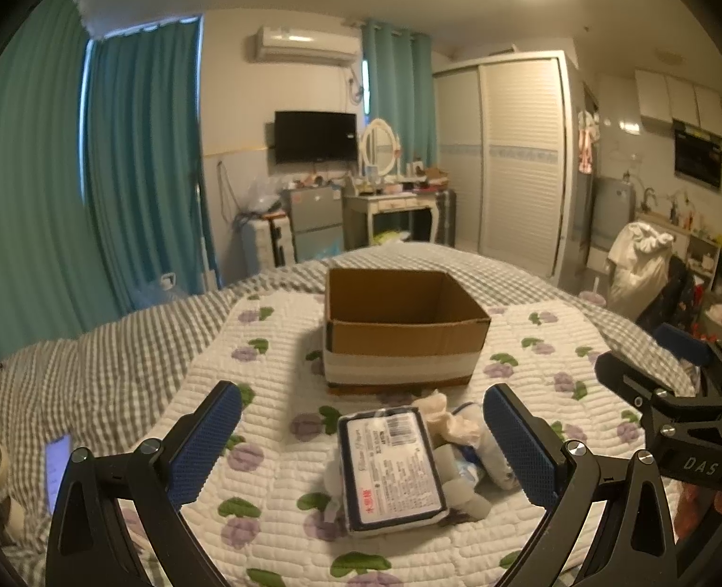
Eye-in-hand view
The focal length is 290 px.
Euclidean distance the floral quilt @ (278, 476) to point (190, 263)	212 centimeters.
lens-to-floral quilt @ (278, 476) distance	27 centimeters.
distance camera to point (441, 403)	29 centimeters.
